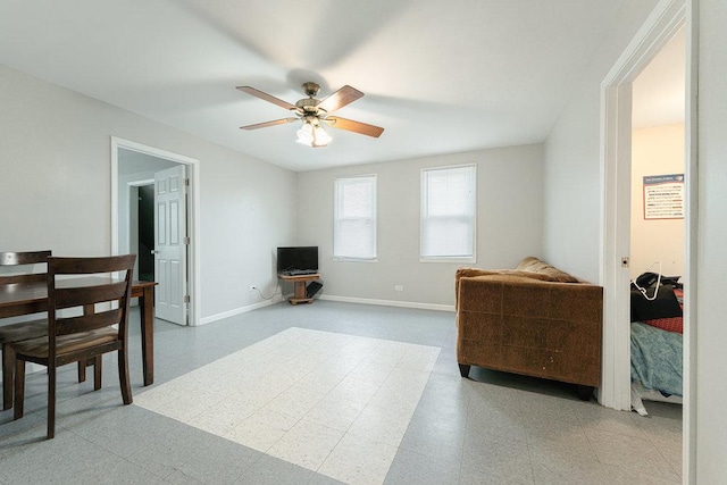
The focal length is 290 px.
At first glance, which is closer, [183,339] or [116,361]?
[116,361]

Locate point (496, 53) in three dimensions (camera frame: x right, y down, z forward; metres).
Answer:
(0.93, -1.31, 1.99)

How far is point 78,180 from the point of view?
2.54 metres

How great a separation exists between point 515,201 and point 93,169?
4799mm

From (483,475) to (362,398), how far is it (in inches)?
33.7

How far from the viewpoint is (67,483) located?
4.09 ft

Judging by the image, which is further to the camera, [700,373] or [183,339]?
[183,339]

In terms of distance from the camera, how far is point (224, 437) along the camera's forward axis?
1549 millimetres

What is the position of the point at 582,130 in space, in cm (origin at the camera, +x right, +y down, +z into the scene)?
(172, -88, 225)

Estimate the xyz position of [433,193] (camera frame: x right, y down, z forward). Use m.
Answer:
(1.09, -0.76, 4.47)

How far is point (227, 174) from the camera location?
4.00 meters

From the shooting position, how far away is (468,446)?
4.87ft

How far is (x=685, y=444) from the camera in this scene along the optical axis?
40.1 inches

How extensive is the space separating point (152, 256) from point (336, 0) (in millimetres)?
5186

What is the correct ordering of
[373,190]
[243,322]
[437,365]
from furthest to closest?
[373,190] > [243,322] > [437,365]

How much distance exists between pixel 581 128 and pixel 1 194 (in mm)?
4458

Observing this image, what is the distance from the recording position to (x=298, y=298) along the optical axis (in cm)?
482

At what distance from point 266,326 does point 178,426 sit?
1916 mm

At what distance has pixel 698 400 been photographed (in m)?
0.98

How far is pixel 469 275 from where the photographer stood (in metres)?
2.30

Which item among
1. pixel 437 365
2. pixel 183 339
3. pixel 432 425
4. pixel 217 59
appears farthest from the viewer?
pixel 183 339

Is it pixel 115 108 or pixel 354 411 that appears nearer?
pixel 354 411

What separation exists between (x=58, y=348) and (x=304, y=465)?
1517 mm
